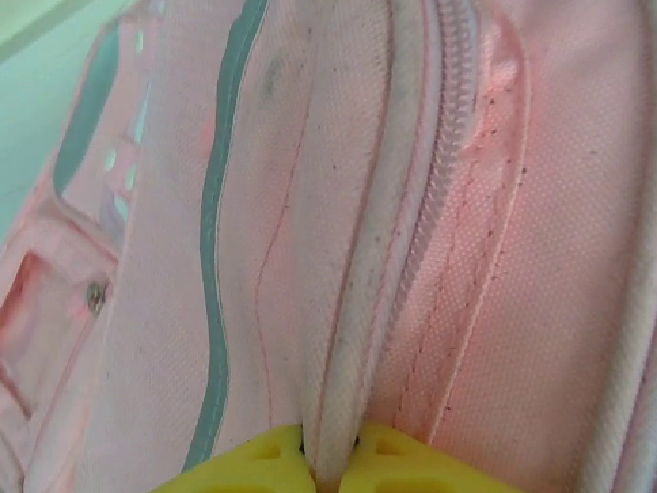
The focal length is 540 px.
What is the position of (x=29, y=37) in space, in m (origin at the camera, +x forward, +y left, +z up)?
(0.457, 0.259, 0.181)

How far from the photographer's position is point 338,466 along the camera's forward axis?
0.239ft

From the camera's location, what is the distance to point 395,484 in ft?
0.232

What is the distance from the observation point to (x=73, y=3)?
448 mm

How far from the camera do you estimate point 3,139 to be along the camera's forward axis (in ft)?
1.446

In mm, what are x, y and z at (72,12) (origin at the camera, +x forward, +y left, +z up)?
(446, 216, 197)

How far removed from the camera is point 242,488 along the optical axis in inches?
2.76

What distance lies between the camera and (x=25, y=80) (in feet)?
1.467

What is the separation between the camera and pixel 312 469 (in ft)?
0.238

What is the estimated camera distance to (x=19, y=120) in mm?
439

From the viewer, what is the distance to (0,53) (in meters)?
0.464
